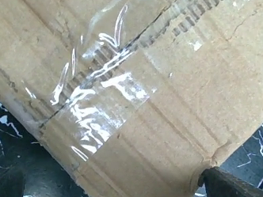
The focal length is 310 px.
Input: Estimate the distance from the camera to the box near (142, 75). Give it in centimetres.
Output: About 14.1 cm.
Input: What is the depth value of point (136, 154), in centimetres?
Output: About 13.9 cm.
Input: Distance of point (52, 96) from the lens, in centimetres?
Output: About 13.2 cm.
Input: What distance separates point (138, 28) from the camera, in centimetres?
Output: About 14.2 cm.
